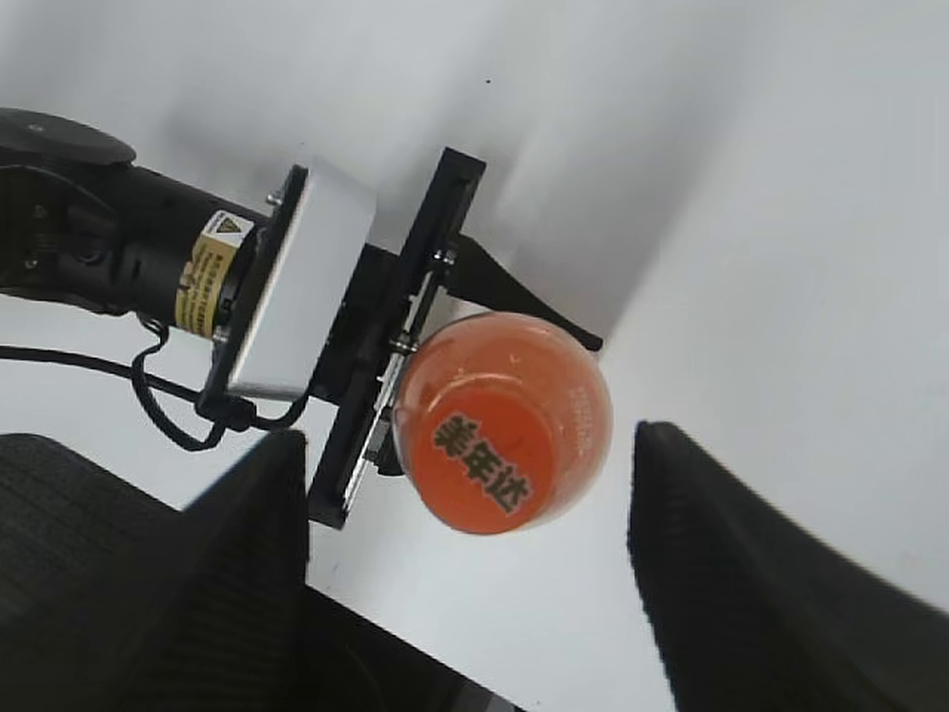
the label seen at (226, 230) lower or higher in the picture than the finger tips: Higher
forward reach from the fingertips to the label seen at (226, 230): 16.9 cm
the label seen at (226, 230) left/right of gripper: Left
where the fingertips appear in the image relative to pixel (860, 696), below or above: Above
